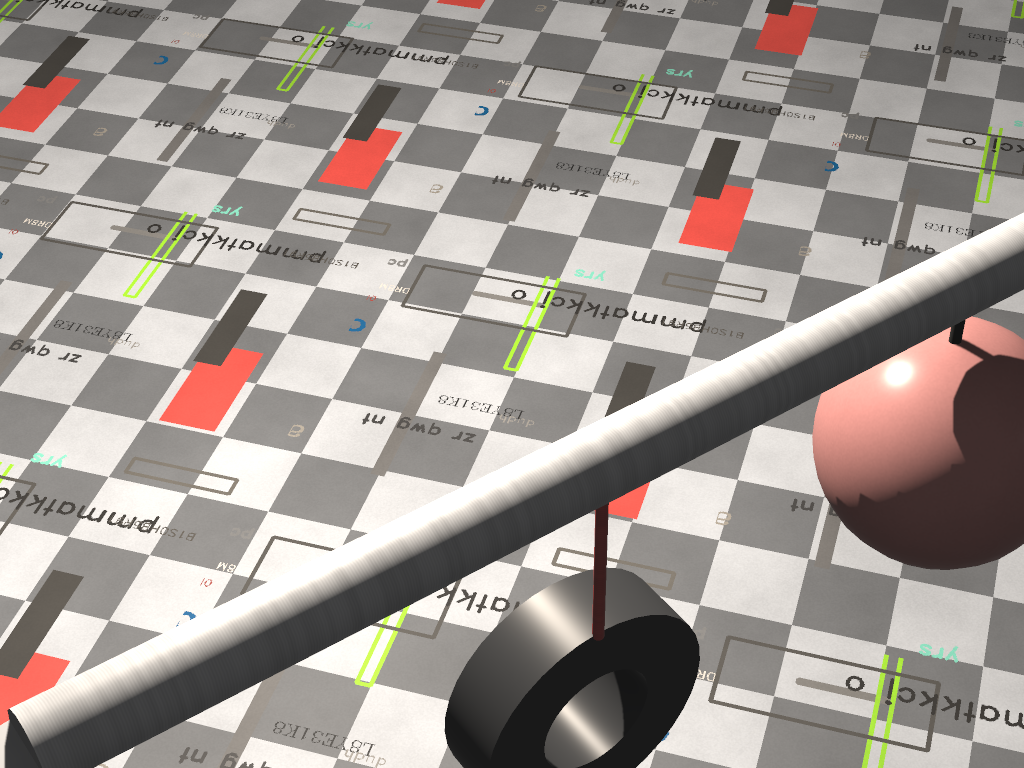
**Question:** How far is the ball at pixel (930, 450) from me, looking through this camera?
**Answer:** 44.4 centimeters

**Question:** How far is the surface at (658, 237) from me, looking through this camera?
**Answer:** 84.0 centimeters

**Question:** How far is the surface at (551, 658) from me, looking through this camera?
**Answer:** 43.0 centimeters

